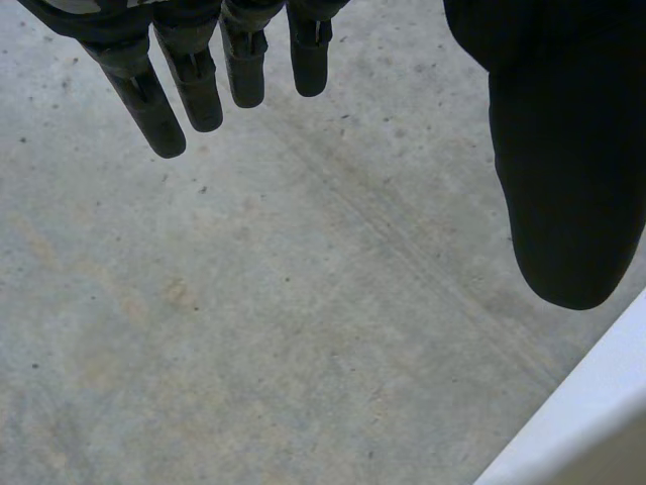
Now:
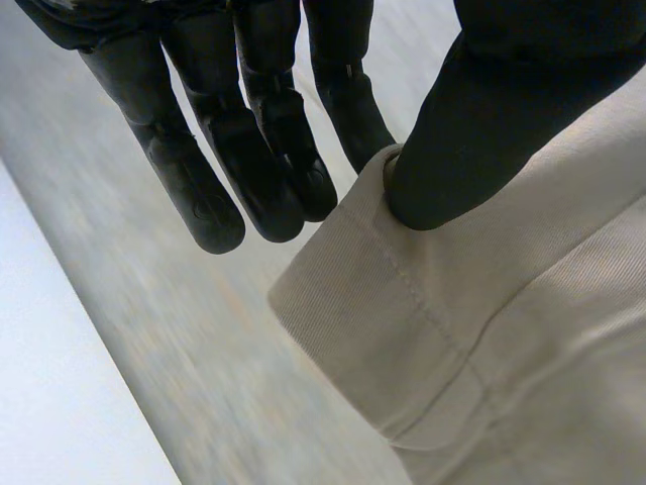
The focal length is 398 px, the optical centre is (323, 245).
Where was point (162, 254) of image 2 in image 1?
out of view
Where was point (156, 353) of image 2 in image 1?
out of view
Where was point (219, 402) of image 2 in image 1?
[23, 365]
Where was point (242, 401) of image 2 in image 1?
[52, 359]
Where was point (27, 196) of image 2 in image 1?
out of view
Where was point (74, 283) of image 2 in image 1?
out of view
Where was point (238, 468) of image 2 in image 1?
[49, 441]
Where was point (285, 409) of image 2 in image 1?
[104, 360]
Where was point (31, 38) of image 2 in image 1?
out of view
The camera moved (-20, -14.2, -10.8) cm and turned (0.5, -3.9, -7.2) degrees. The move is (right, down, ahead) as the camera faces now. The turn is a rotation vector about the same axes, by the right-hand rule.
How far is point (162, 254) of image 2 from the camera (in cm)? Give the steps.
In image 1: out of view, so can't triangulate
Estimated depth ≈ 70.8 cm
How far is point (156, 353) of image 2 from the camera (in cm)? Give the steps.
In image 1: out of view, so can't triangulate
Estimated depth ≈ 66.8 cm
